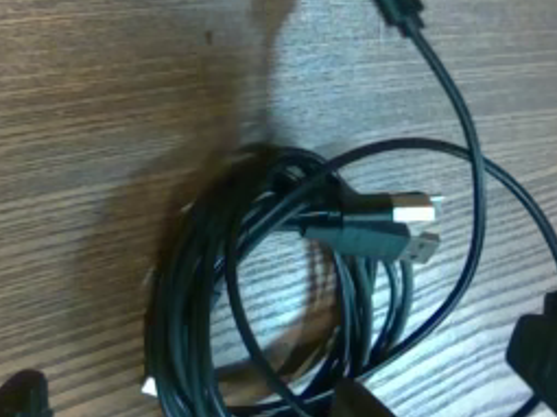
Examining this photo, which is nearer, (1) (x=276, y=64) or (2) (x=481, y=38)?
(1) (x=276, y=64)

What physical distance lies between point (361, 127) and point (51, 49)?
117 mm

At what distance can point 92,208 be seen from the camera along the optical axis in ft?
0.657

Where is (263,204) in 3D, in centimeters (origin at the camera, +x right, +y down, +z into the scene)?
(-0.5, -0.2, 22.4)

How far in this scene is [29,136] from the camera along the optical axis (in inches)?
7.19

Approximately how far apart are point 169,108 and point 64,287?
2.38 inches

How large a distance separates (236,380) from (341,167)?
84mm

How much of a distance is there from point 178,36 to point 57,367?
104 mm

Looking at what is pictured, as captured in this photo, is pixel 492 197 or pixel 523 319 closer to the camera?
pixel 523 319

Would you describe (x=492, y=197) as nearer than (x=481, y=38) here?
No

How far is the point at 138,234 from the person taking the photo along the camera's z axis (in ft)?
0.695

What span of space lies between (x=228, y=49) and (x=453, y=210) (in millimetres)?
132

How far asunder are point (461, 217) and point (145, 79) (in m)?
0.160

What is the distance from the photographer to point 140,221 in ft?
0.693

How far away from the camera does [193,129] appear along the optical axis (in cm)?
21.3

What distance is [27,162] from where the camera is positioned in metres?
0.184

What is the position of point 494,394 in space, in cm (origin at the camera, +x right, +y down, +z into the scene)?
(10.2, 8.8, 35.8)

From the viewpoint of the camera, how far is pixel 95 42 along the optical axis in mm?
186

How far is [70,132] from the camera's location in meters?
0.189

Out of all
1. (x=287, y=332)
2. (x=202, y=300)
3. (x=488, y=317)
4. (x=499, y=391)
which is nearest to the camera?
(x=202, y=300)

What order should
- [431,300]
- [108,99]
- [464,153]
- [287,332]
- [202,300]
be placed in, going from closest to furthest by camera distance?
[108,99] < [202,300] < [287,332] < [464,153] < [431,300]

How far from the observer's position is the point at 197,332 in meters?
0.214

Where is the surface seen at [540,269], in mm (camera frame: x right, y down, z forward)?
(122, 28, 352)
